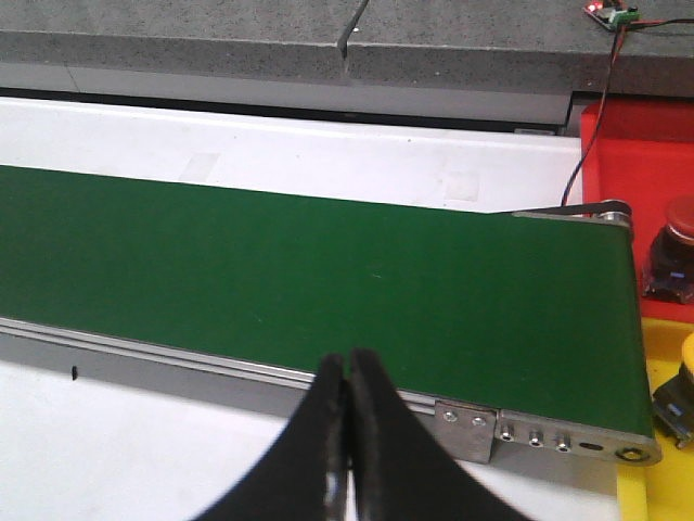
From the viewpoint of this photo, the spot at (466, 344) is 0.316m away.
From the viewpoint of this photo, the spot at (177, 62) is 0.592m away.
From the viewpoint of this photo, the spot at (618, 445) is 0.273m away.
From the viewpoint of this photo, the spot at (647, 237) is 0.442m away.
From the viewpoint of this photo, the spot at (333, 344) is 0.326m away.
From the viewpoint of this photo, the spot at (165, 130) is 0.627m away.
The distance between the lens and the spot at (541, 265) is 0.348m.
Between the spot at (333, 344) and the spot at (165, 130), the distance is 0.413m.
